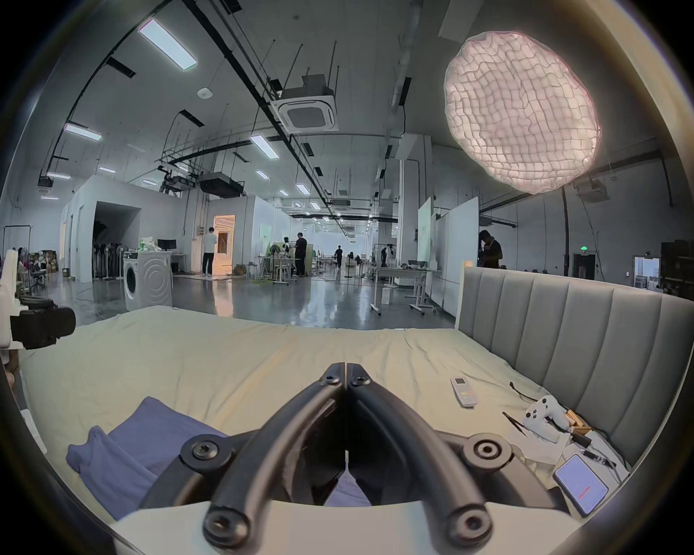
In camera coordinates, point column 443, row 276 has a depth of 3493 mm.
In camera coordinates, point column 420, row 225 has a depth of 4343 mm.
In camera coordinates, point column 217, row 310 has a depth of 2818 mm.
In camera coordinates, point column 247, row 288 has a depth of 4812 mm.
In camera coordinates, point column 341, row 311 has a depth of 3284 mm.
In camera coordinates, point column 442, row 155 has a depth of 5769 mm.
